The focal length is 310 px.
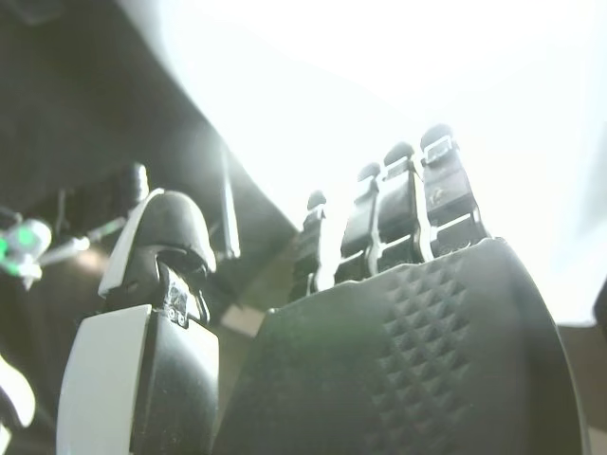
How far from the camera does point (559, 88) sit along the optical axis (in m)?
0.35

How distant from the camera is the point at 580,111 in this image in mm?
354

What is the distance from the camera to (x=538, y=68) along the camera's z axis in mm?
347
